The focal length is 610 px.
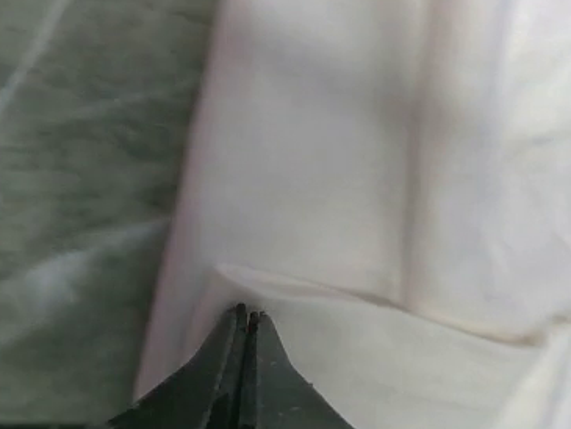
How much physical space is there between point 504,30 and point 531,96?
0.85 inches

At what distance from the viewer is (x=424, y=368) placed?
18.3cm

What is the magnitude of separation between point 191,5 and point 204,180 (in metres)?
0.04

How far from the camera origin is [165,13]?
0.427ft

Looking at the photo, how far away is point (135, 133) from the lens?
0.14 metres

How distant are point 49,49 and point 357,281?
0.309 ft

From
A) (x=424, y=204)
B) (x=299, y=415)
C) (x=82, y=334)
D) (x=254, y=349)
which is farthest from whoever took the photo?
(x=424, y=204)

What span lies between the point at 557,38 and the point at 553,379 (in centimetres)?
11.5

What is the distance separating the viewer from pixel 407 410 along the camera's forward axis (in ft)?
0.62

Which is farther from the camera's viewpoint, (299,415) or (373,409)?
(373,409)

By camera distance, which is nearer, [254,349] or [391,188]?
[254,349]

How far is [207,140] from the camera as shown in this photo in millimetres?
141

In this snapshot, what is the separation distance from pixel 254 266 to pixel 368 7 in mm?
67

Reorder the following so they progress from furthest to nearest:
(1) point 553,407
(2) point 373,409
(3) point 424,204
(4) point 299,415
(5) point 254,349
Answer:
(1) point 553,407 > (2) point 373,409 > (3) point 424,204 > (5) point 254,349 > (4) point 299,415

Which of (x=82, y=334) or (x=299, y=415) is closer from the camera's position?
(x=299, y=415)

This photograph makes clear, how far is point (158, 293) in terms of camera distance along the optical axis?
149mm

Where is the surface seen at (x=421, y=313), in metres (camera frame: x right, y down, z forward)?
(0.039, 0.029, 0.175)

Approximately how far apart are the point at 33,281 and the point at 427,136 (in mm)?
102

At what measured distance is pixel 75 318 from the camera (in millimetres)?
142

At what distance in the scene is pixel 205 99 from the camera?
139 millimetres

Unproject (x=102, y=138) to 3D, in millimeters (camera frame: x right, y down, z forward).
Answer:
(-39, -16, 132)

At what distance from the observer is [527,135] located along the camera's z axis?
0.561 feet

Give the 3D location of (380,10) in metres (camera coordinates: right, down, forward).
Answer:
(0.022, -0.047, 0.144)
